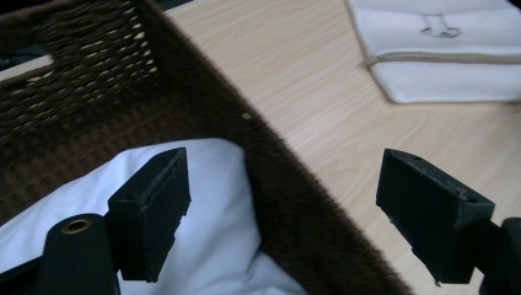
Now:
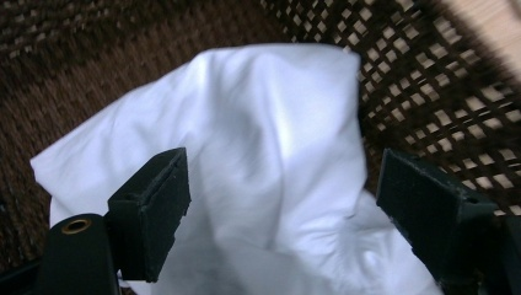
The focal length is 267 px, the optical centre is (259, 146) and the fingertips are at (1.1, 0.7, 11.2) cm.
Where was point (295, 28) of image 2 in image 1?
[211, 121]
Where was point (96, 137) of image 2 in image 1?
[22, 229]
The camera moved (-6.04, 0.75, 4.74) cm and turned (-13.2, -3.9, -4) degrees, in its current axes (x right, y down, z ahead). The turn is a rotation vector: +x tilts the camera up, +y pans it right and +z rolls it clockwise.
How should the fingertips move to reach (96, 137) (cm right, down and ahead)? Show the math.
Match in image 1: (22, 229)
Lens distortion: small
Without the rotation = (22, 229) rotated by (13.2, 3.9, 4) degrees = (57, 148)
Parallax in x = 57 − 96 = -39 px
Pixels from centre = 57 − 259 = -202 px
Depth = (focal length × move right − pixels from centre × move ahead) / parallax = (267 × (-6.04) − (-202) × 4.74) / (-39) = (-1612.68 − (-957.48)) / (-39) = -655.2 / (-39) = 16.8 cm
Right of the camera = (x − centre x) × depth / focal length = (96 − 259) × 16.8 / 267 = -10.3 cm
Down from the camera = (y − centre y) × depth / focal length = (137 − 146) × 16.8 / 267 = -0.6 cm
From the fingertips = (right, down, depth) − fingertips = (-10.3, -0.6, 16.8) − (1.1, 0.7, 11.2) = (-11.4, -1.3, 5.6) cm
Between the fingers? no
